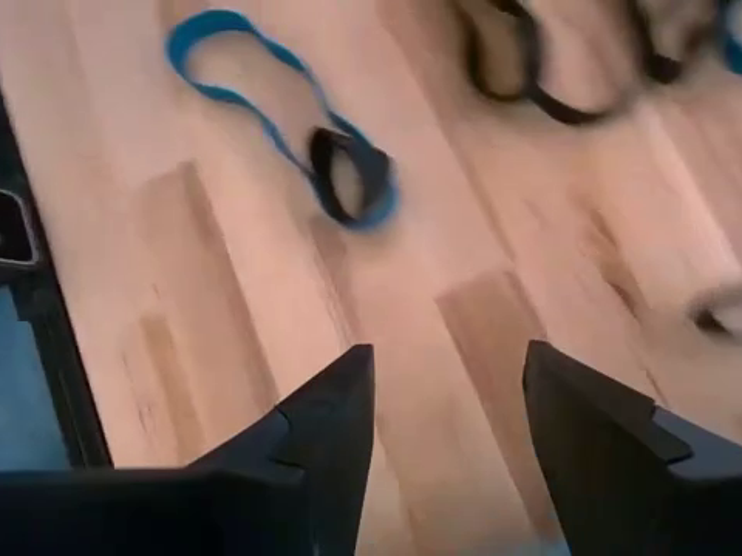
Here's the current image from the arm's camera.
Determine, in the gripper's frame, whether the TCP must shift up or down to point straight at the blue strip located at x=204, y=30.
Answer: Up.
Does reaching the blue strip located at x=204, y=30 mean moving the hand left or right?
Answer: Left.
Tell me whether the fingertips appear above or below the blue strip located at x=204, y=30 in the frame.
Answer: Below.
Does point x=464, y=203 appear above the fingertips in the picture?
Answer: Yes.
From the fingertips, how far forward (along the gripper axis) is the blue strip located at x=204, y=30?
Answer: 0.205 metres.
